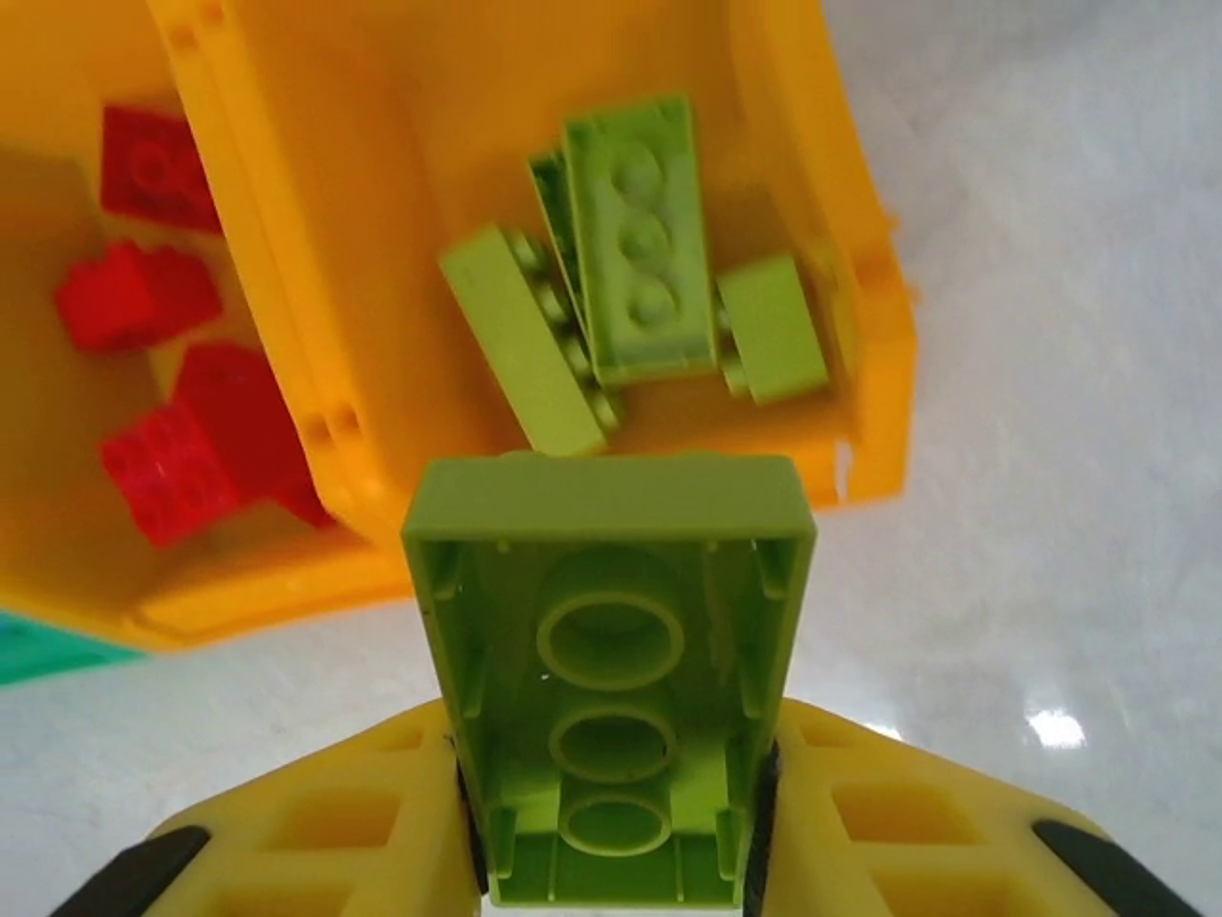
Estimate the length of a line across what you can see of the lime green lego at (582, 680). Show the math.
Real size ≈ 3.2 cm
Endpoints: (440, 680), (783, 680)
Apparent size = 783 - 440 = 343 px
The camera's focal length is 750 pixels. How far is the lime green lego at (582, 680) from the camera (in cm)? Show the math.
Depth = focal length × real size / apparent size = 750 × 3.2 / 343 = 7.0 cm
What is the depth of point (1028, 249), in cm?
20.0
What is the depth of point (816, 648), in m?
0.23
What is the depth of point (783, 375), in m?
0.19
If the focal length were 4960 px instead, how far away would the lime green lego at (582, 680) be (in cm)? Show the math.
Depth = focal length × real size / apparent size = 4960 × 3.2 / 343 = 46.3 cm
